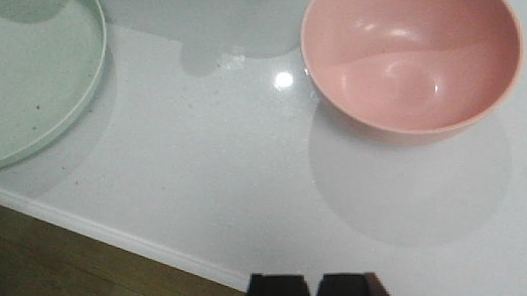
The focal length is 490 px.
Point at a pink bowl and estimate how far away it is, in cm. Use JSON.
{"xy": [411, 42], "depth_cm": 35.3}
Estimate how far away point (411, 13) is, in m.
0.35
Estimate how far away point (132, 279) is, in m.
1.07
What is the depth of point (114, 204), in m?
0.33
